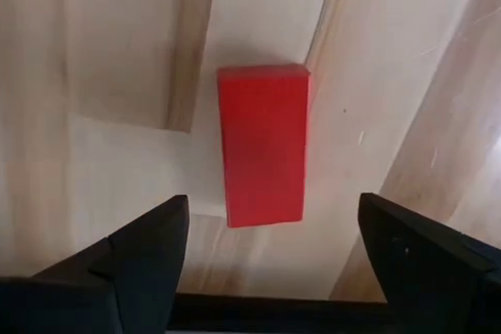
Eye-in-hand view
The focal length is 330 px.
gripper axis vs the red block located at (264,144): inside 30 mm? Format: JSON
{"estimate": true}
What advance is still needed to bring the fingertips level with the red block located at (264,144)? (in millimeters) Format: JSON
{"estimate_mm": 14}
